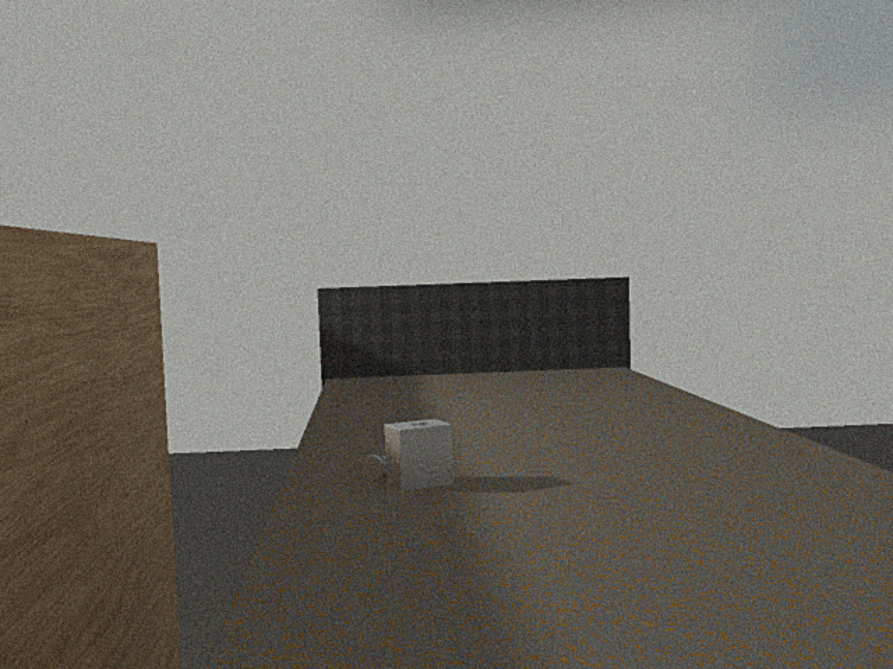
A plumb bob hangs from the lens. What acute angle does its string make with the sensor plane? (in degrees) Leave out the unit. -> 4
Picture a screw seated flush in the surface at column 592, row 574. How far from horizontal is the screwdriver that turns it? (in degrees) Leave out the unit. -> 90
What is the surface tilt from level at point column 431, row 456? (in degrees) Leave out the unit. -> 90
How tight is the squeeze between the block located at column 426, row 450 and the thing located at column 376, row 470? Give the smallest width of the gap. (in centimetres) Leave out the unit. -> 1.2
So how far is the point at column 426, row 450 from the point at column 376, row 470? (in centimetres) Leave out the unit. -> 7.5
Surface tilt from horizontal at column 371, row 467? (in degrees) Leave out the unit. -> 89
